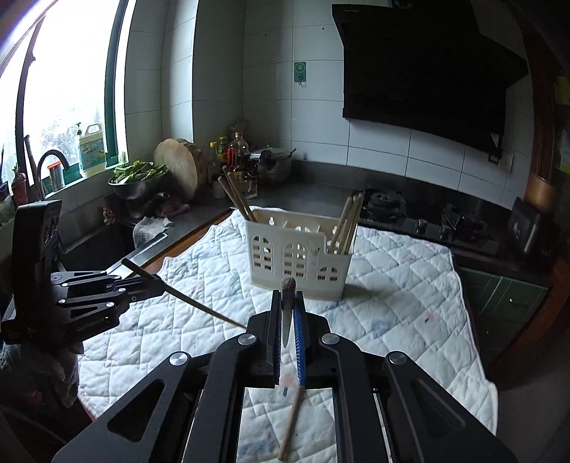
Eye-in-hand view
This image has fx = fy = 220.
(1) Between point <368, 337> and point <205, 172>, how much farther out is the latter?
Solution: 0.51 m
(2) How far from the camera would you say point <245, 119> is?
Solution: 1.20 m
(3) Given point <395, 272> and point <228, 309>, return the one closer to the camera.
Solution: point <228, 309>
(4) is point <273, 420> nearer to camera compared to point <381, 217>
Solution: yes
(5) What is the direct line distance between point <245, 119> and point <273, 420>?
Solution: 1.42 m
